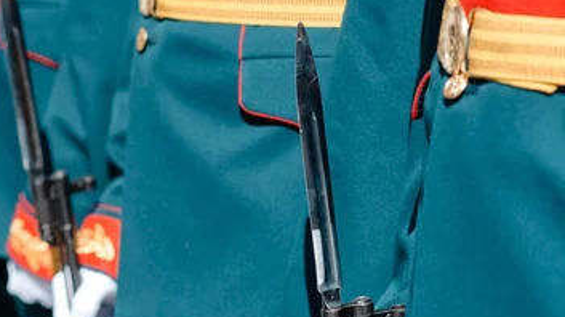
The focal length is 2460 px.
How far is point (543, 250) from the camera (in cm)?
178.6
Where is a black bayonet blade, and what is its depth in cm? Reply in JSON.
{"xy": [316, 170], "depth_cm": 203.1}
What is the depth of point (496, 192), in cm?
180.6
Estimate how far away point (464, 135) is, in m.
1.840
